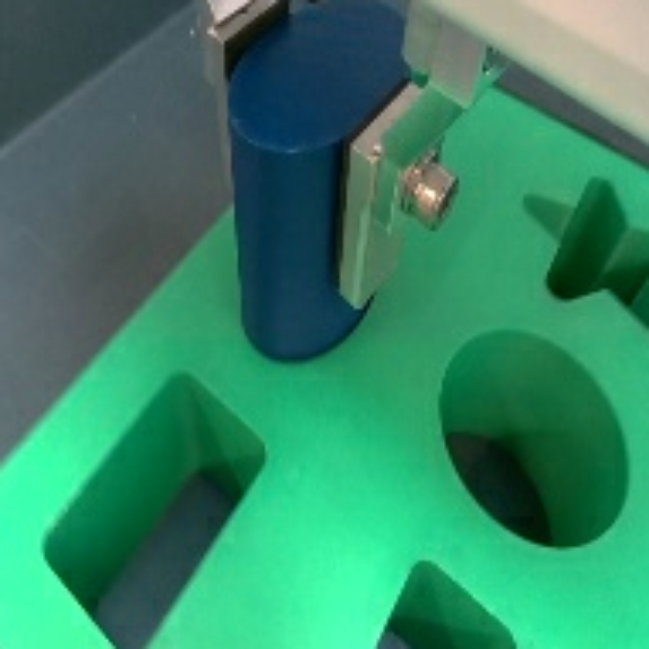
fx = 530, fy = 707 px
### Give me the depth of the spot at pixel column 161, row 62. In centimeters, please. Reply in plain English.
Roughly 30.3 cm.

### Give me the depth of the spot at pixel column 107, row 443. In centimeters, please. Reply in plain English.
Roughly 13.9 cm.

### Give me the depth of the spot at pixel column 582, row 246. In centimeters, please. Reply in plain English.
Roughly 22.5 cm.

### Give me the depth of the spot at pixel column 626, row 538. In centimeters, please. Reply in plain English.
Roughly 14.2 cm.

### Give me the depth of the spot at pixel column 647, row 616. In centimeters, please. Reply in plain English.
Roughly 13.3 cm.

### Give me the depth of the spot at pixel column 168, row 205. In centimeters, please. Reply in plain English.
Roughly 25.0 cm.

### How much distance separates the camera from the spot at pixel column 32, row 470? In centimeters, please. Reply in plain English.
Somewhere near 13.3 cm.

### How far is the spot at pixel column 107, row 443 away from the spot at pixel column 582, row 246? In centimeters, please. Reply in plain English.
Estimated: 19.1 cm.

